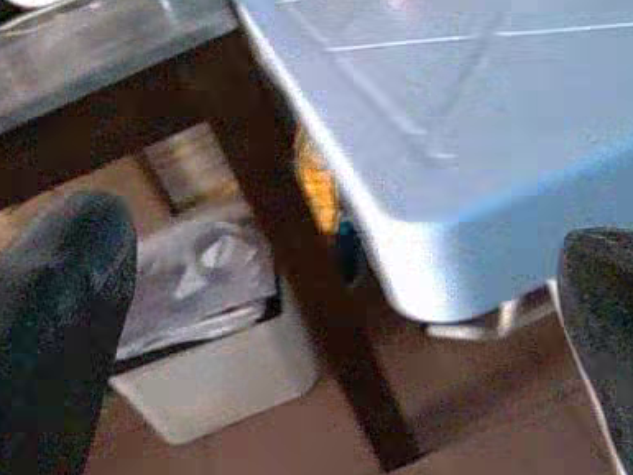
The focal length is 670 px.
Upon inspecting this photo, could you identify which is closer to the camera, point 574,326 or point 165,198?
point 574,326

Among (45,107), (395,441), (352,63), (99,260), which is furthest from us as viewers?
(395,441)

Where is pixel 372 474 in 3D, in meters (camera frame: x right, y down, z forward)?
(0.082, 0.354, 1.028)

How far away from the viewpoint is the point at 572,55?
284 mm

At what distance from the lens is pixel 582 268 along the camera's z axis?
9.8cm

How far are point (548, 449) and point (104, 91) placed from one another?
761 mm

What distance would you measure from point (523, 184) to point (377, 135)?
80mm

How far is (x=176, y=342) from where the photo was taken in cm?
103.8

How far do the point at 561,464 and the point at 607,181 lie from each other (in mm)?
817

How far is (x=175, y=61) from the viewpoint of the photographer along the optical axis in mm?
606

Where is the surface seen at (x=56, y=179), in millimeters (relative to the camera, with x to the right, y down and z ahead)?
(-260, -57, 661)

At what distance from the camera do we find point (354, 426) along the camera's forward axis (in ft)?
3.635

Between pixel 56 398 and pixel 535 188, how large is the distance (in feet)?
0.608

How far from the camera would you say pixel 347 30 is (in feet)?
1.370

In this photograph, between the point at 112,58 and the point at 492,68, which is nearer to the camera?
the point at 492,68

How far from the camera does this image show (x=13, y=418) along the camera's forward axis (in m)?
0.064

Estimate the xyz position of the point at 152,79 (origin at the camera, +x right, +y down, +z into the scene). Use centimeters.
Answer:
(-15.4, -14.7, 61.4)

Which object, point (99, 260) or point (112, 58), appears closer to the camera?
point (99, 260)

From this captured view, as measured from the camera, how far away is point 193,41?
0.595 m

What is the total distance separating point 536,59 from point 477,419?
0.838m

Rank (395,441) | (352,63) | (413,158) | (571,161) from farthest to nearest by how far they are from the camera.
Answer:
(395,441) → (352,63) → (413,158) → (571,161)

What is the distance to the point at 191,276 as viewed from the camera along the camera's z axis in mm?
1094

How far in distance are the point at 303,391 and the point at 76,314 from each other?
113.8cm
